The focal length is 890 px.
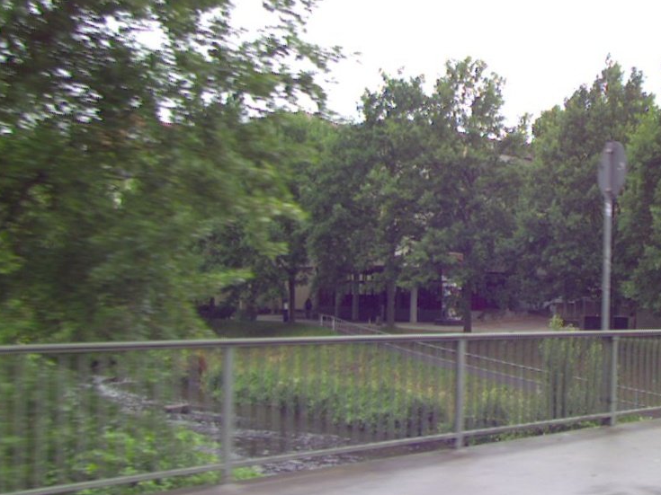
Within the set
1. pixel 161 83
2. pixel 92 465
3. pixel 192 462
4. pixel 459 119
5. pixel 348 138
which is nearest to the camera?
pixel 161 83

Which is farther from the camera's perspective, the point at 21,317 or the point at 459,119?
the point at 459,119

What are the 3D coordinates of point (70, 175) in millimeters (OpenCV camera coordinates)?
(-2229, -591, 8177)

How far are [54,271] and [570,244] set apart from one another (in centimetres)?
3152

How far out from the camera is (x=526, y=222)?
39.2 meters

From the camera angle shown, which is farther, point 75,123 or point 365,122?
point 365,122

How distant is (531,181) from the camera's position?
4234cm

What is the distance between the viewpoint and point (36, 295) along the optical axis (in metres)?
8.49

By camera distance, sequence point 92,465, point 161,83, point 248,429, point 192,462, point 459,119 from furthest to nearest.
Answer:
point 459,119, point 192,462, point 92,465, point 161,83, point 248,429

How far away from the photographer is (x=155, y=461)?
15380mm

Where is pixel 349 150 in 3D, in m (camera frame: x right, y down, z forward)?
(1.19, -5.19, 50.23)

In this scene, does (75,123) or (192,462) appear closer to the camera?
(75,123)

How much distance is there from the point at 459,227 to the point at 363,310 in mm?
34756

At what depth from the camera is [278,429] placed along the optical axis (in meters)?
6.65

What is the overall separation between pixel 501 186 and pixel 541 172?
652cm

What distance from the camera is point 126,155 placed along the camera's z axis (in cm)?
830

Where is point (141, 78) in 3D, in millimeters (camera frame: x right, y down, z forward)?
(-1695, -1479, 8558)

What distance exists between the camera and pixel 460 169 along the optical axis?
147 feet

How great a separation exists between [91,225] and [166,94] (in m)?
1.66

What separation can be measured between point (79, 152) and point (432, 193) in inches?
1485

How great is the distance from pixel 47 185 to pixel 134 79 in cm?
216

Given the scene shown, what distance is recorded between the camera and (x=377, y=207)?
47.6 meters

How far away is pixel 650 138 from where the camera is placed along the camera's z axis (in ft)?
112
